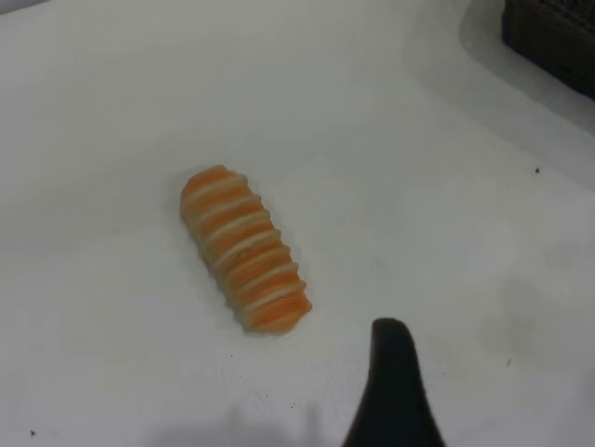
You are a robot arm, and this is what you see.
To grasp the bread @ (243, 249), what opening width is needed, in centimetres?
6.6 centimetres
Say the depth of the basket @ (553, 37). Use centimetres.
53.5 centimetres
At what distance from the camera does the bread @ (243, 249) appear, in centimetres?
43.9 centimetres
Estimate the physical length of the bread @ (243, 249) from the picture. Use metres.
0.146 metres
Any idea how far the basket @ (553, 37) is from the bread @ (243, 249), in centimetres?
35.3 centimetres
